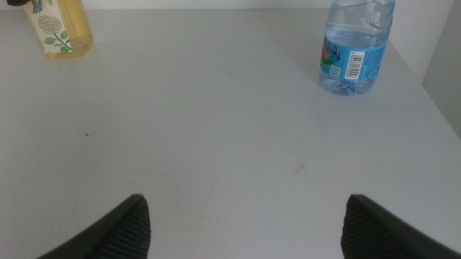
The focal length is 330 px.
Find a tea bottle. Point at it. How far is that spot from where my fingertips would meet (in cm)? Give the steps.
Where the fingertips would meet: pixel (248, 215), depth: about 11.9 cm
Tea bottle: pixel (64, 30), depth: about 41.7 cm
Ahead = object depth - fingertip depth = 41.7 - 11.9 = 29.8 cm
Right of the fingertips: about -21.8 cm
Down from the fingertips: about -15.7 cm
Straight-line distance = sqrt(ahead^2 + right^2 + down^2) = sqrt(29.8^2 + (-21.8)^2 + (-15.7)^2) = 40.1 cm
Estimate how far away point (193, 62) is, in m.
0.443
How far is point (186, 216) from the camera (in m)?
0.258
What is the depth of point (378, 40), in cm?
32.9
